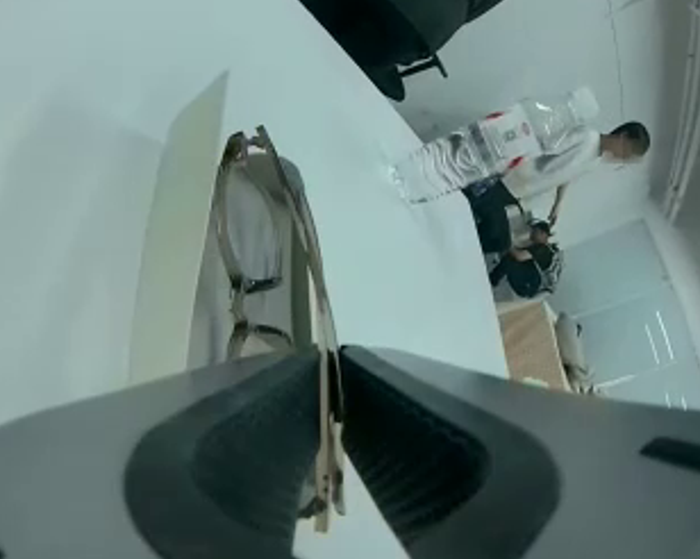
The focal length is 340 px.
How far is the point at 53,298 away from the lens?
9.3 centimetres

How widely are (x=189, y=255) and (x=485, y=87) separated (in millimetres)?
3047

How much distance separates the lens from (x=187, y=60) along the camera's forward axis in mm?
158

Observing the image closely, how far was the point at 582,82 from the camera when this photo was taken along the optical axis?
2402mm

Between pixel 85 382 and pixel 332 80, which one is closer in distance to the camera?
pixel 85 382

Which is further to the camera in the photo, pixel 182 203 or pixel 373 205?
pixel 373 205

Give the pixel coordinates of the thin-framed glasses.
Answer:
[253, 255]

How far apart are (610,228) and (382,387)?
568.4 cm

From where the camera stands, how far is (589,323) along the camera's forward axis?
409.6 cm

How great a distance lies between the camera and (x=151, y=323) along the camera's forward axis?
10.2 cm

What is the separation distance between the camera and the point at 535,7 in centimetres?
179.1

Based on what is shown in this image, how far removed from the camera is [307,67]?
0.28 metres

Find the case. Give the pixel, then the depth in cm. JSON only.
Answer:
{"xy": [176, 255], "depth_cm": 9.9}

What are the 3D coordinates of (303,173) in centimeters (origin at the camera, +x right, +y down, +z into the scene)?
(-3.3, -7.4, 23.2)

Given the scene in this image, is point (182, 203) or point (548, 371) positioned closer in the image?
point (182, 203)

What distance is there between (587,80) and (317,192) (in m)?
3.42

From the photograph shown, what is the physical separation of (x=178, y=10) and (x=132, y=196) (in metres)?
0.14

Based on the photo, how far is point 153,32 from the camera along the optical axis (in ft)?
0.45

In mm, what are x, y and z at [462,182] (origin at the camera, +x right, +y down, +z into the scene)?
(124, -100, 355)
